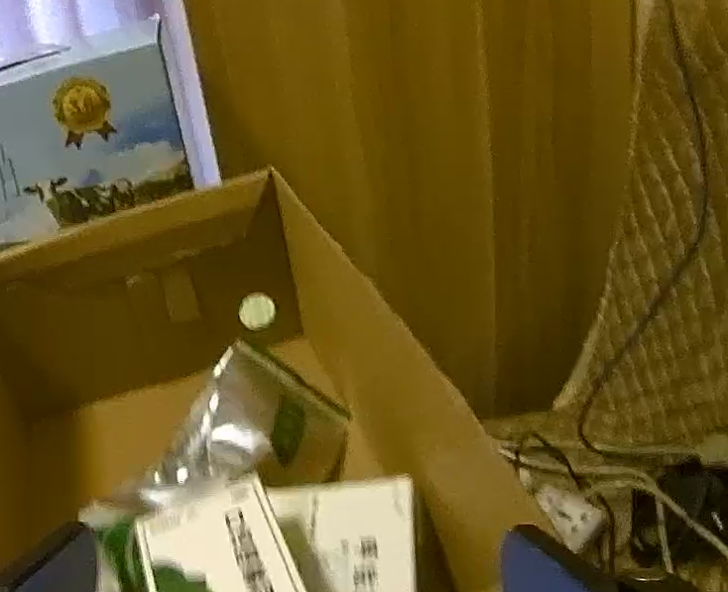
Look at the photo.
estimated depth of the point at (368,392) ... 15.3 in
distance the point at (440,457) to the point at (368,392) ... 3.9 in
more distant: the point at (395,340) or the point at (224,293) ... the point at (224,293)
